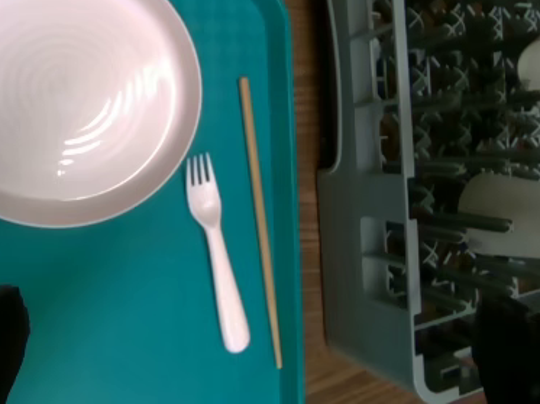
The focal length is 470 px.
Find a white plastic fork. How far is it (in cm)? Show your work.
Position in the image: (219, 262)
Edge pixels: (194, 156), (239, 352)
Apparent size = sqrt((239 - 194)^2 + (352 - 156)^2) = 201 px
Physical size: about 15.8 cm
Depth = focal length * physical size / apparent size = 470 * 15.8 / 201 = 36.9 cm
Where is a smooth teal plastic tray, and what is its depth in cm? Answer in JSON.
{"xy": [77, 316], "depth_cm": 32.7}
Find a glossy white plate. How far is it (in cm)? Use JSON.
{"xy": [48, 78], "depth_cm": 31.9}
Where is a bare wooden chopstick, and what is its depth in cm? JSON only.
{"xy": [261, 230], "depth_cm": 38.1}
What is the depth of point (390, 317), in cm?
34.1
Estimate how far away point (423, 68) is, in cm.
43.2
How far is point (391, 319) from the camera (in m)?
0.34
